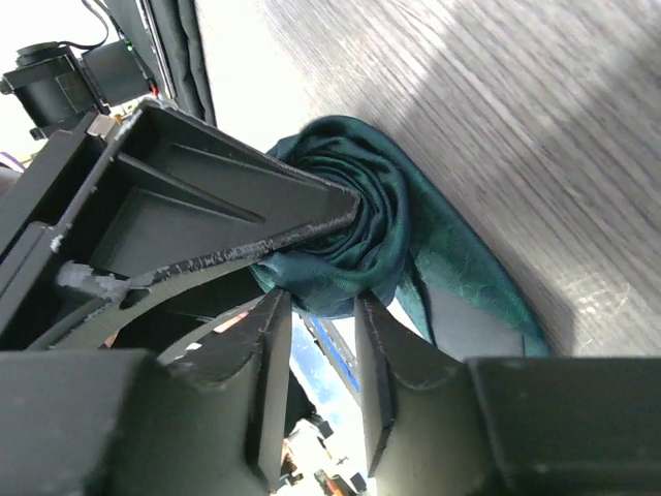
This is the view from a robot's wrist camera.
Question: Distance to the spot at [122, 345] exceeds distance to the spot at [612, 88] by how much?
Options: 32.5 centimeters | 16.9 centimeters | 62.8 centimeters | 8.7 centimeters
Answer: 8.7 centimeters

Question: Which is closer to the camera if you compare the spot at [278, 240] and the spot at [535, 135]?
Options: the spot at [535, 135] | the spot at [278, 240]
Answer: the spot at [535, 135]

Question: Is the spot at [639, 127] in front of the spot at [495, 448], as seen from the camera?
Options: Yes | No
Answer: No

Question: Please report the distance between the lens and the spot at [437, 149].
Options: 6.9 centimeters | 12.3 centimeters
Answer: 12.3 centimeters

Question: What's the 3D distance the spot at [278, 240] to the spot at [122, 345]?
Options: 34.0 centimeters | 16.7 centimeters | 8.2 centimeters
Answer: 8.2 centimeters

